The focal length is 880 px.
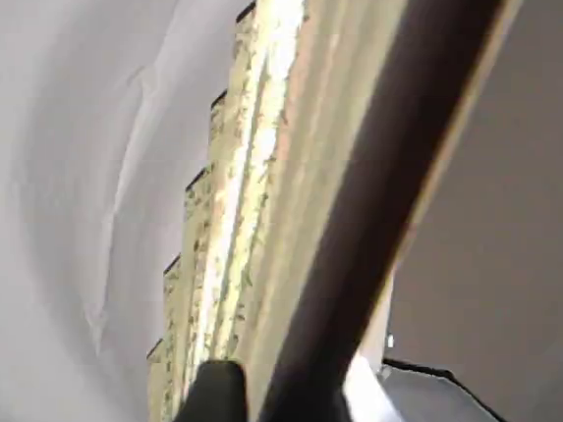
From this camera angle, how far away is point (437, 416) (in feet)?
8.080

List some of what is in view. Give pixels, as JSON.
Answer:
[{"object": "dark guard", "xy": [373, 184]}]

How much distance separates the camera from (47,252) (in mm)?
1686

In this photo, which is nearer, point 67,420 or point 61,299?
point 61,299

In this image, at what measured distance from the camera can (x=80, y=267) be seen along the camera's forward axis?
1.728 metres

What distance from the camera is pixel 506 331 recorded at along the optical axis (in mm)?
3736

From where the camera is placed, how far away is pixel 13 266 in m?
1.695

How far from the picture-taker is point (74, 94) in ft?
4.821

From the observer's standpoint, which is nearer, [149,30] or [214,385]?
[214,385]

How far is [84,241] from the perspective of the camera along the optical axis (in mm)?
1679

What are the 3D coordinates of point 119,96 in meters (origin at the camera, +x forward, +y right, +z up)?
(1.480, -0.272, 0.192)

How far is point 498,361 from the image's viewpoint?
12.601 feet

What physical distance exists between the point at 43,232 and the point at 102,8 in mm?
468

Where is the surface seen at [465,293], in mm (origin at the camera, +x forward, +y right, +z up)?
(3565, 736, -333)

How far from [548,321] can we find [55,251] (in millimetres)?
2589

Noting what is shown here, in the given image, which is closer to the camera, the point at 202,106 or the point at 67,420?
the point at 202,106

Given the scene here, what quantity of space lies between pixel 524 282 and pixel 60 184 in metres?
2.444

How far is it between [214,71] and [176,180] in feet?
0.759
